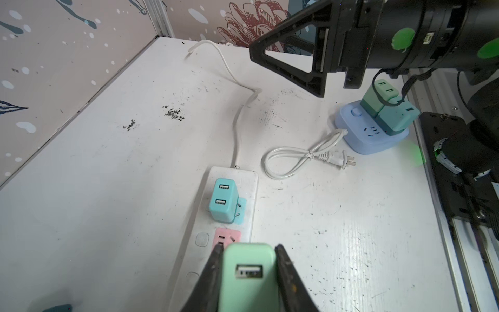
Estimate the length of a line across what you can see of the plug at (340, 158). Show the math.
Physical size ≈ 5.0 cm
Edge pixels: (326, 152), (355, 164)
Size in pixels = √((355 - 326)² + (164 - 152)²) = 31 px
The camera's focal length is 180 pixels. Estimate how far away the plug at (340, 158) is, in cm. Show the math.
Distance from the camera = focal length × physical size / size in pixels = 180 × 5.0 / 31 = 29.0 cm
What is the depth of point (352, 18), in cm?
11.9
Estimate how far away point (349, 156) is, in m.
0.301
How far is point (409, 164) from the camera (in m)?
0.302
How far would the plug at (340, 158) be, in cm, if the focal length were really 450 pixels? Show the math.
Distance from the camera = focal length × physical size / size in pixels = 450 × 5.0 / 31 = 72.6 cm
